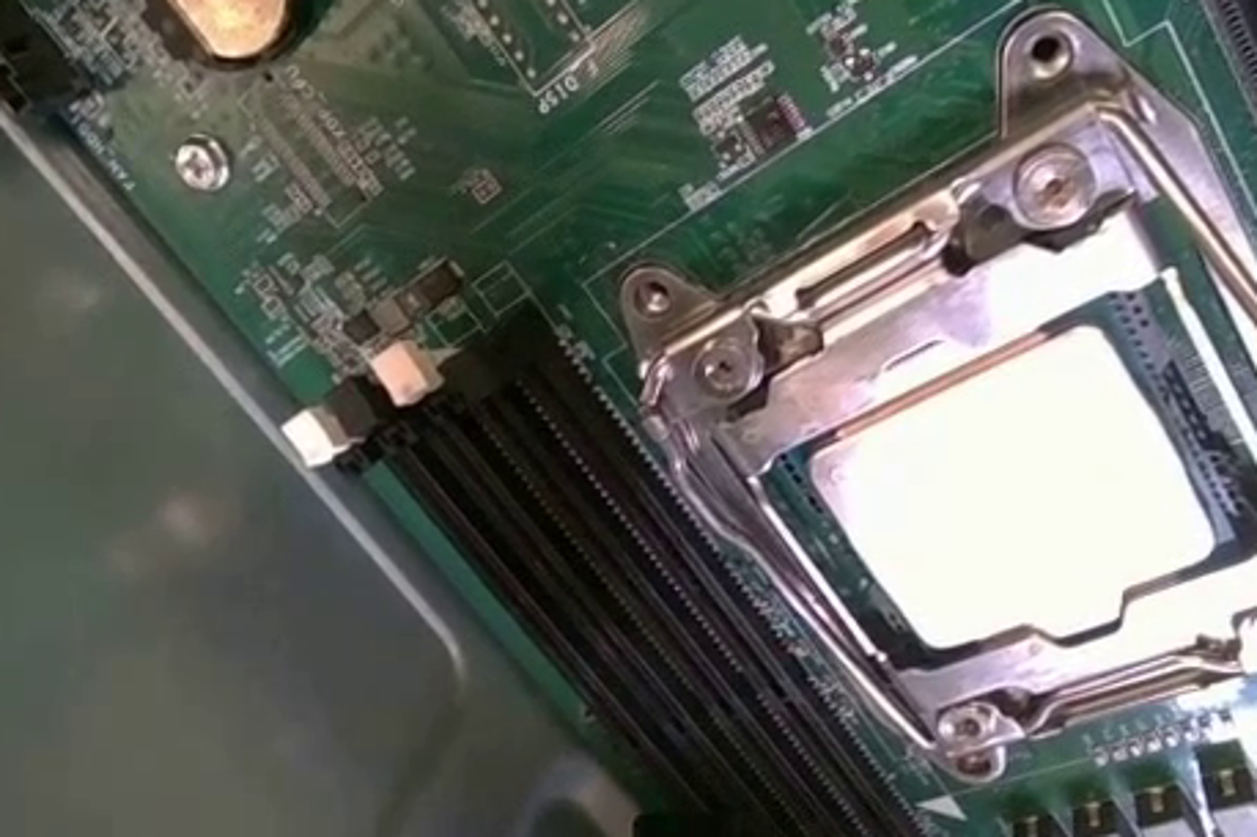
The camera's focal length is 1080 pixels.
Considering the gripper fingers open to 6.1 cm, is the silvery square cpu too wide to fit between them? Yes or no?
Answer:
No
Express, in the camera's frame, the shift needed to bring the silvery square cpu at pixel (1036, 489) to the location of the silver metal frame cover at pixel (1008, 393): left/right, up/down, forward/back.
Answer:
1 cm left; 1 cm up; 1 cm back
